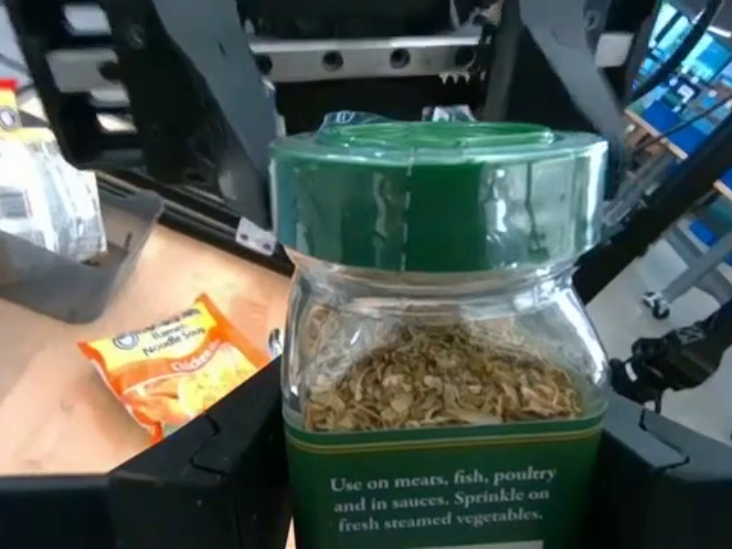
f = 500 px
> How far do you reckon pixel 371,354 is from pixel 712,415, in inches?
around 145.9 in
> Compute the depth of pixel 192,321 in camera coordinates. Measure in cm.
around 46.7 cm
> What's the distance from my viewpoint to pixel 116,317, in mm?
around 469 mm
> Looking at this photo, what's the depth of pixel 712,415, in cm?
around 299.5 cm
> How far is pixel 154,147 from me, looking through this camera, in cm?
around 13.3 cm
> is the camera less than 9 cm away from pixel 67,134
no
